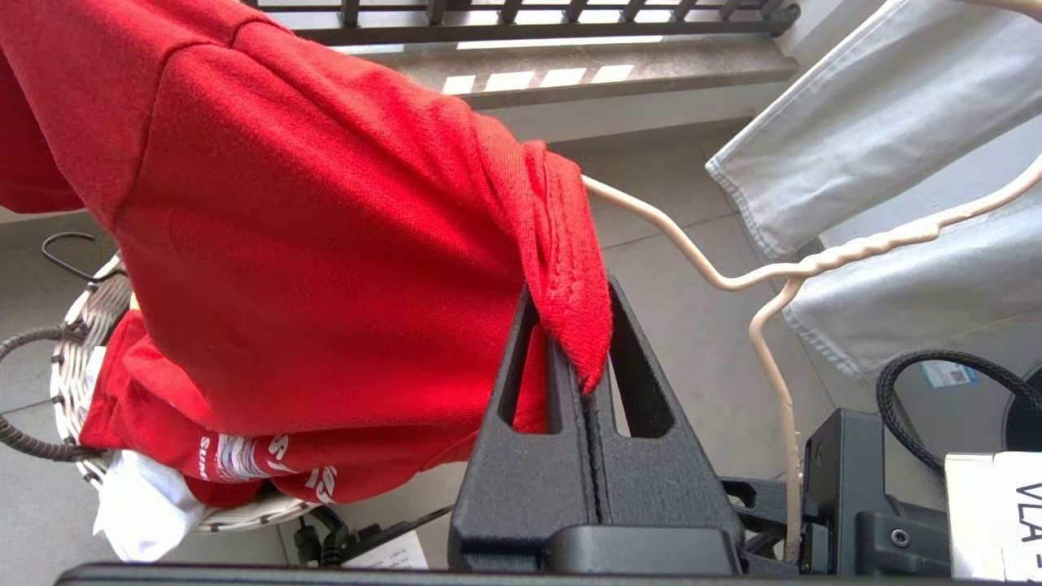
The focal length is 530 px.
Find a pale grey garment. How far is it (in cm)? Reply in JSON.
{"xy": [924, 86], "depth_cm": 58.1}
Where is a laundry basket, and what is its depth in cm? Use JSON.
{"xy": [99, 308], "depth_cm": 53.6}
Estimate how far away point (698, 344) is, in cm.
120.9
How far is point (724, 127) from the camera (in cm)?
144.4
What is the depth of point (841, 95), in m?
0.66
